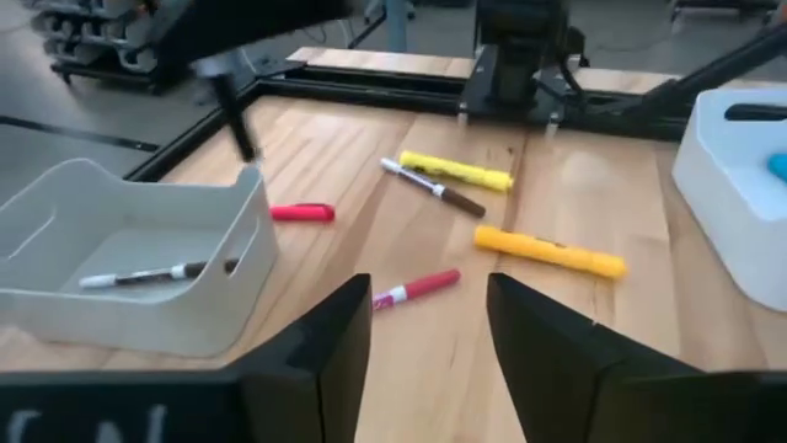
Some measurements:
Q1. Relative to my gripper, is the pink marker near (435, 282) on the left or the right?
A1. right

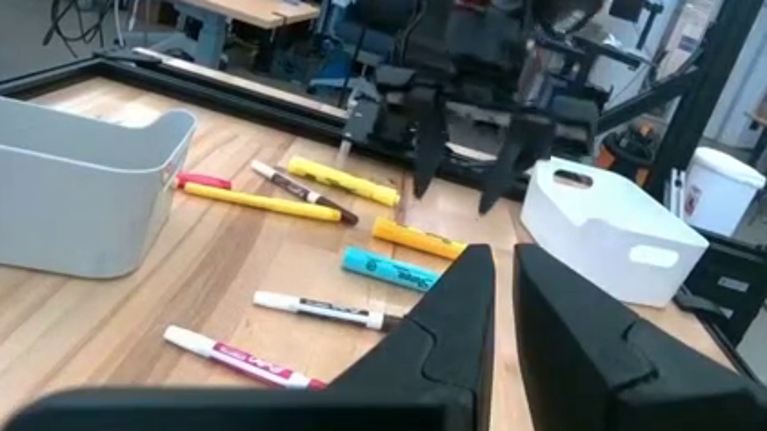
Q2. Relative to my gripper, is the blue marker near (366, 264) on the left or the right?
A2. left

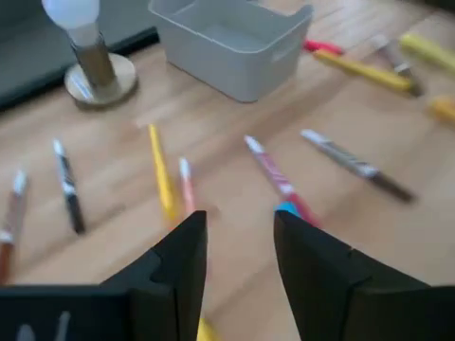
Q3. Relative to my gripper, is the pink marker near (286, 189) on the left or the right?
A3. right

